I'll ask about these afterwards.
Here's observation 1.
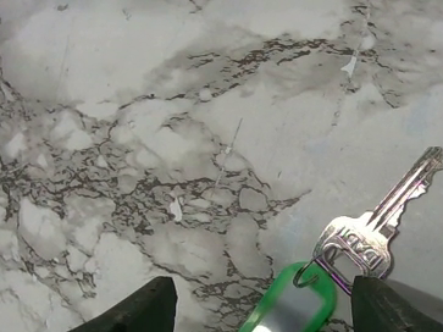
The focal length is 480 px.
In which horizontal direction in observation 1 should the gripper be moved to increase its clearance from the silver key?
left

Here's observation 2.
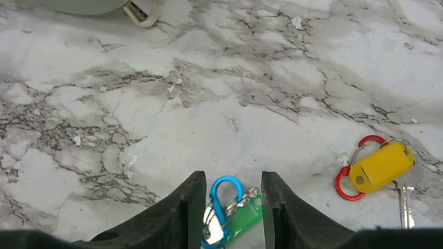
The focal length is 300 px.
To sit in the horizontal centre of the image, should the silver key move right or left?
left

